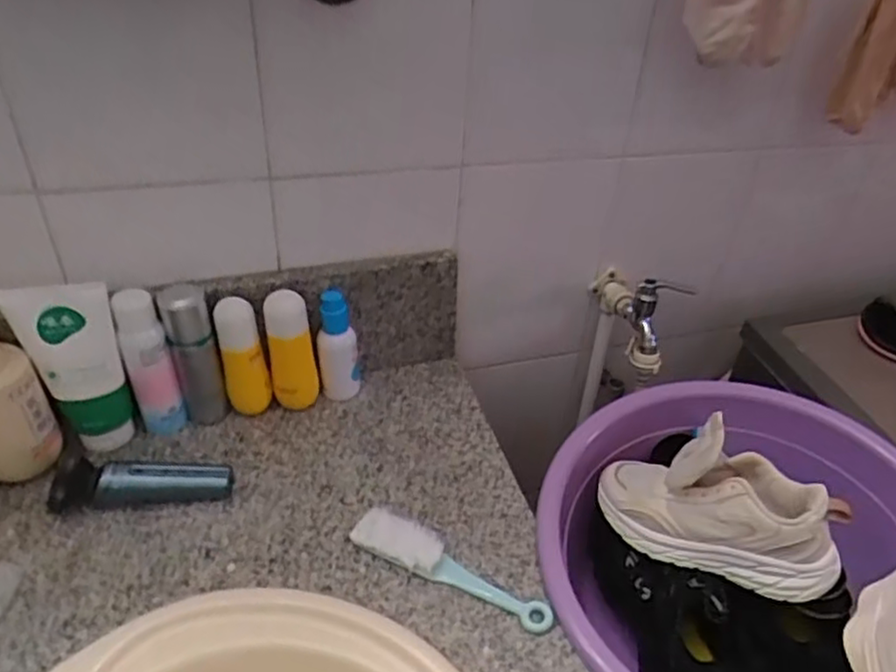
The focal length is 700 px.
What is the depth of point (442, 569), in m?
0.65
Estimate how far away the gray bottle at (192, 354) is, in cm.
74.4
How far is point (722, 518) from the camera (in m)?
0.66
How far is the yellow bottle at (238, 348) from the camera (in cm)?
76.3
